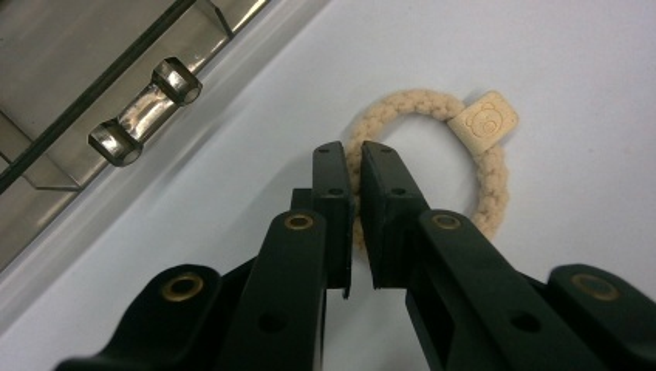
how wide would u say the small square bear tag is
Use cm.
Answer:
1.8
